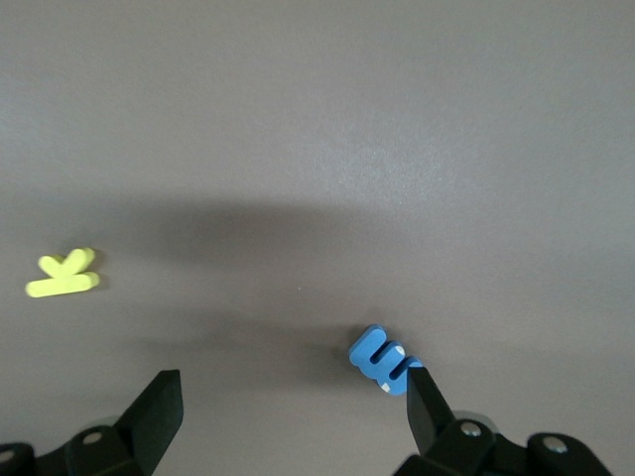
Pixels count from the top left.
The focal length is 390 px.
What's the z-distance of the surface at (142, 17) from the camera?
7.4 in
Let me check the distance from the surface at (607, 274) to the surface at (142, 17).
10.8 in
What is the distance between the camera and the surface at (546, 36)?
7.5 in
